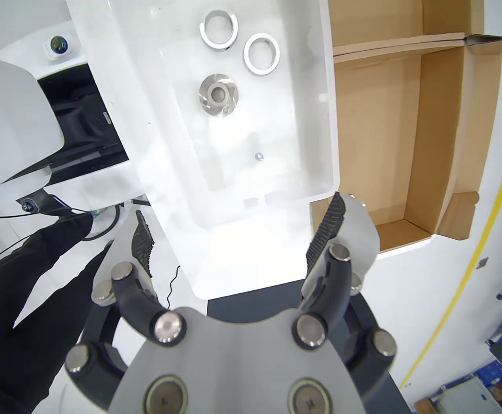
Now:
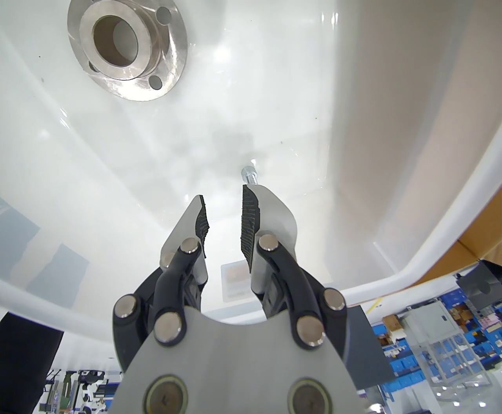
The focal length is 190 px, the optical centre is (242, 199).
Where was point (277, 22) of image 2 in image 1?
[271, 92]
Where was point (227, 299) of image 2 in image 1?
[247, 208]
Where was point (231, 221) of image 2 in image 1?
[249, 188]
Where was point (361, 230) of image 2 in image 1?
[317, 179]
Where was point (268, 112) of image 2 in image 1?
[269, 126]
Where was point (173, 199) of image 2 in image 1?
[219, 170]
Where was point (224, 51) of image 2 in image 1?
[251, 101]
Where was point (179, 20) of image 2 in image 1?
[237, 90]
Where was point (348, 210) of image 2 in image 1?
[312, 175]
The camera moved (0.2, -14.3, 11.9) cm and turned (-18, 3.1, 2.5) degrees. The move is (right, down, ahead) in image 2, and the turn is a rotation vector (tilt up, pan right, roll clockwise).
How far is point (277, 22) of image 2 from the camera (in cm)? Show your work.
In image 1: (271, 92)
Lens distortion: too large to triangulate
Estimated depth ≈ 9.5 cm
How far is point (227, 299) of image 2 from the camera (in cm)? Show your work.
In image 1: (247, 208)
Lens distortion: small
Without the rotation = (247, 208) rotated by (18, -3.1, -2.5) degrees = (236, 147)
Parallax in y = 147 - 299 = -152 px
Pixels from centre = 147 - 199 = -52 px
Depth = (focal length × move down - pixels from centre × move ahead) / parallax = (190 × (-14.3) - (-52) × 11.9) / (-152) = (-2717 - (-618.8)) / (-152) = -2098.2 / (-152) = 13.8 cm
